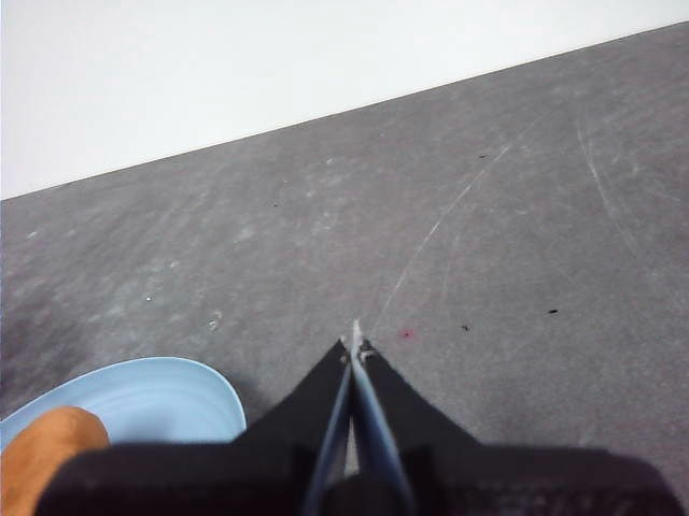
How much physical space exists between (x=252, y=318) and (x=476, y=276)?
0.554 feet

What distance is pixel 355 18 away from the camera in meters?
0.695

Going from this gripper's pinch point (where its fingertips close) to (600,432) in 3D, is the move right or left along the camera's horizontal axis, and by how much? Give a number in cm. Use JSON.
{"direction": "right", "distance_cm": 11.4}

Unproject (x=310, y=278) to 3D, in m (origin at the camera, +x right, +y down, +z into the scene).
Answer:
(-0.035, 0.018, 0.393)

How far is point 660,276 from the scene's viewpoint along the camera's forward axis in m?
0.294

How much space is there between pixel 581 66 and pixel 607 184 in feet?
1.066

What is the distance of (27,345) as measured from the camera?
1.384 feet

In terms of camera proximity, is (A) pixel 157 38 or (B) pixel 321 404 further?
(A) pixel 157 38

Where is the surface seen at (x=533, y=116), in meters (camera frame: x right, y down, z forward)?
(0.201, -0.156, 0.542)

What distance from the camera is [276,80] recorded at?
0.744m

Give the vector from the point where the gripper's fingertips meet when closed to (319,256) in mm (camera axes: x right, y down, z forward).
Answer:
(-29, -26, 285)

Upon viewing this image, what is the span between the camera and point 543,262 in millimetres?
332

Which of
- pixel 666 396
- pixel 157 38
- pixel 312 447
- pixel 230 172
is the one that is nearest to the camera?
pixel 312 447

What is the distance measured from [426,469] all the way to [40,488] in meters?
0.224

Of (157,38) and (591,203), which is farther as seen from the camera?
(157,38)

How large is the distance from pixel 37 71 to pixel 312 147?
0.460m

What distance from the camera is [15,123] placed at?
2.584ft

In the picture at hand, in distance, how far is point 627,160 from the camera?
413 millimetres

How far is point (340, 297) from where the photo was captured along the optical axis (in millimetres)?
362

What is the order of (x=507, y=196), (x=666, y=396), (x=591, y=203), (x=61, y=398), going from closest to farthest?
(x=666, y=396), (x=61, y=398), (x=591, y=203), (x=507, y=196)

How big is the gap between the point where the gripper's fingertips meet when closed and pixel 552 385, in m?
0.163

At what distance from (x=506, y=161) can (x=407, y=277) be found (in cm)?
18.8

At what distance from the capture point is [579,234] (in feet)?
1.139

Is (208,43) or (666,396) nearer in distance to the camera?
(666,396)

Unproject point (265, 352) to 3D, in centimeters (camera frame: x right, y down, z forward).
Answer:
(-6.0, 6.6, 33.4)

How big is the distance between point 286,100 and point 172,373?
0.549 metres

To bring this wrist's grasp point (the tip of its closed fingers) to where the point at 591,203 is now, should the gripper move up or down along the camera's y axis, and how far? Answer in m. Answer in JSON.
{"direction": "up", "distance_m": 0.066}
